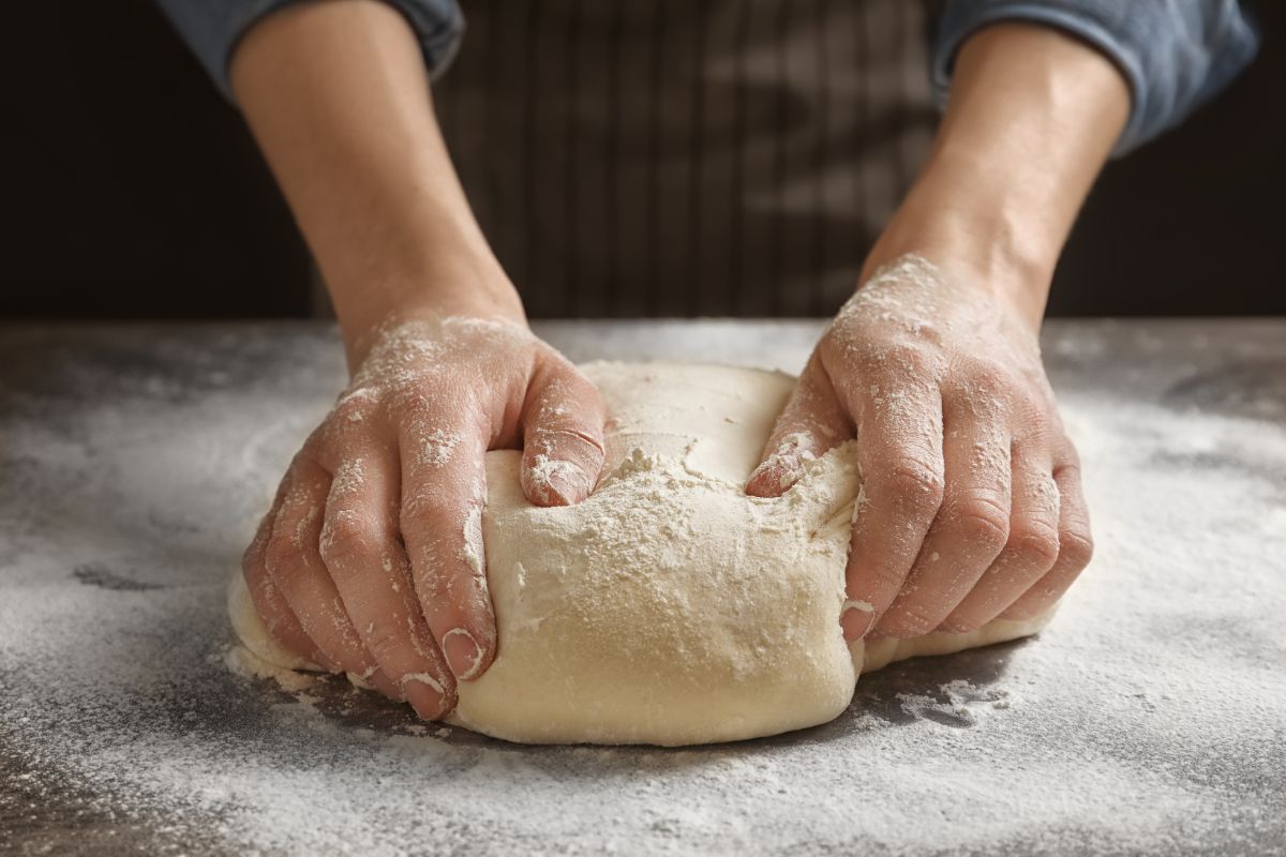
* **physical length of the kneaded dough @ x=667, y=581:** 10.6 inches.
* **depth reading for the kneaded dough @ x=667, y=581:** 26.8 inches.
